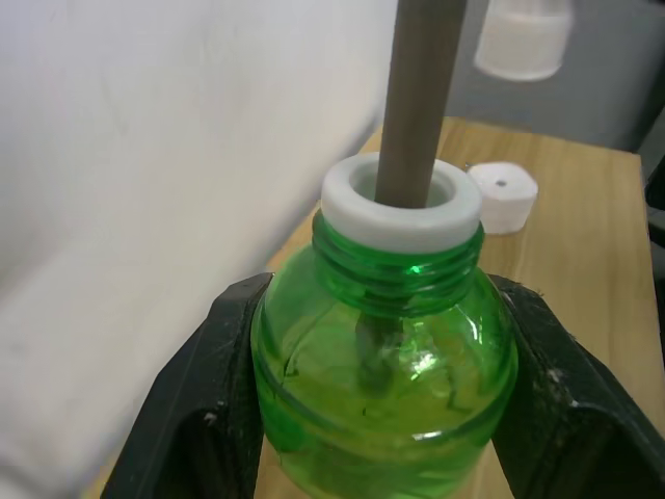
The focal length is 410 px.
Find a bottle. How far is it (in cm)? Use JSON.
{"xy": [379, 291], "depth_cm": 6.0}
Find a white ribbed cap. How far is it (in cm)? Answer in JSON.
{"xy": [437, 228], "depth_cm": 5.7}
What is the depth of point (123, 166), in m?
0.20
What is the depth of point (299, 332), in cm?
6.3
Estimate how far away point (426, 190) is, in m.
0.06
